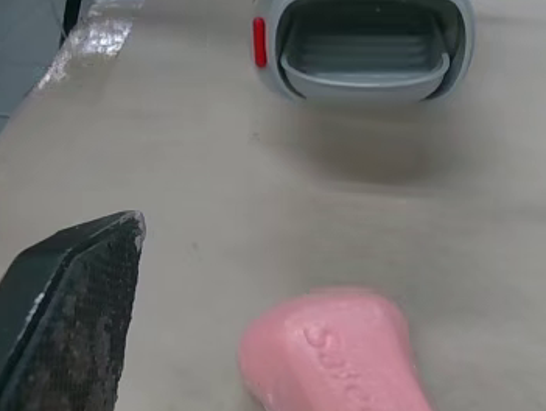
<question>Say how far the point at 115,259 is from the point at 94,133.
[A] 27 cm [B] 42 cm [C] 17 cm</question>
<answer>C</answer>
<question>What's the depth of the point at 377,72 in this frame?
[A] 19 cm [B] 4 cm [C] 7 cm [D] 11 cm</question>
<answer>A</answer>
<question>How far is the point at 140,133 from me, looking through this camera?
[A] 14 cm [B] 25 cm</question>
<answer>B</answer>
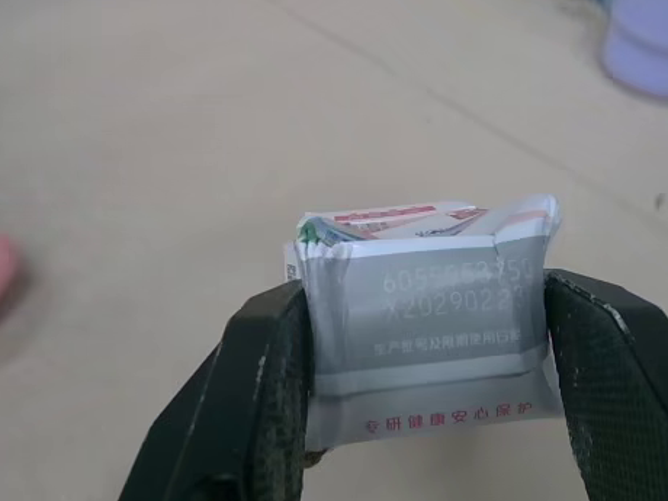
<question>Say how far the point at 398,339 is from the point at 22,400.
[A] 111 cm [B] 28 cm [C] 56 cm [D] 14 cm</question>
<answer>D</answer>
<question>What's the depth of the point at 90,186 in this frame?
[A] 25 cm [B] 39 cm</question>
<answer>A</answer>
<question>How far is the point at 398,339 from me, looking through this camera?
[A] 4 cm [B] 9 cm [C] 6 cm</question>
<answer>B</answer>
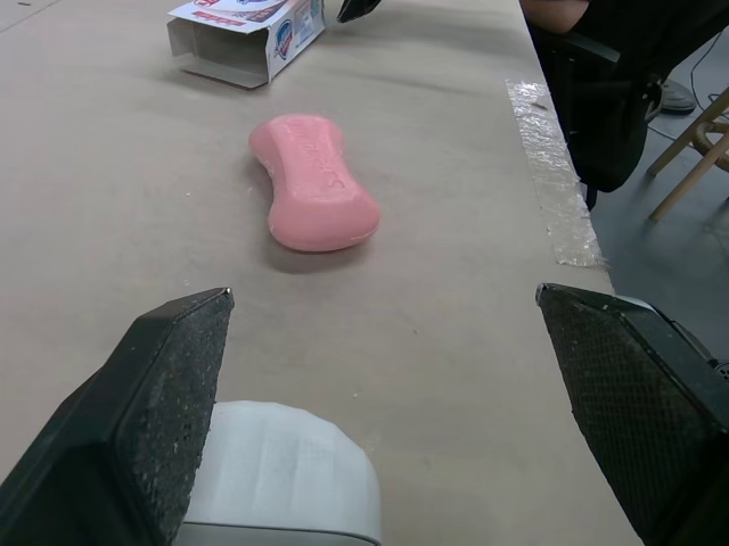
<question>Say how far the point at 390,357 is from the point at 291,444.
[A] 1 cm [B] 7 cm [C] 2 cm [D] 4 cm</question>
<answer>B</answer>
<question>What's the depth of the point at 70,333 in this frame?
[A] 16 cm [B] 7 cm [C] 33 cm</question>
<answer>A</answer>
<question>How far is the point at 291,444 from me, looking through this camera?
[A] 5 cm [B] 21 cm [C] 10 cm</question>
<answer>C</answer>
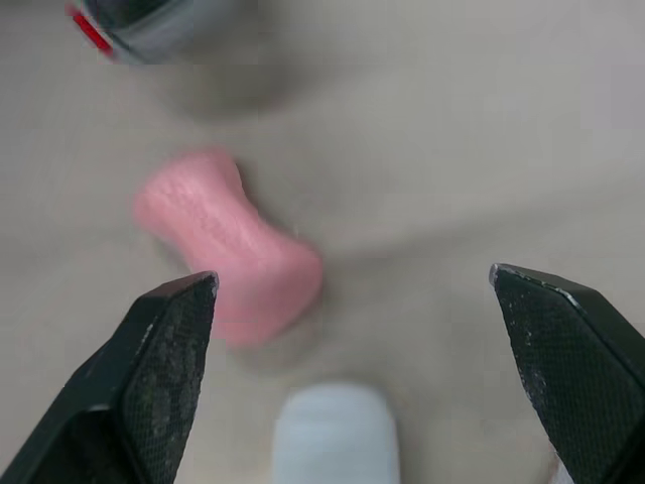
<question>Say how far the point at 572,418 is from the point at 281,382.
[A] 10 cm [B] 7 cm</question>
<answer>A</answer>
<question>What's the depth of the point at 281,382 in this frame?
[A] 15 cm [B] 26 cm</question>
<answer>A</answer>
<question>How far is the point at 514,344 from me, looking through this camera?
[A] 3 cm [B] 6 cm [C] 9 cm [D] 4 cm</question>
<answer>C</answer>
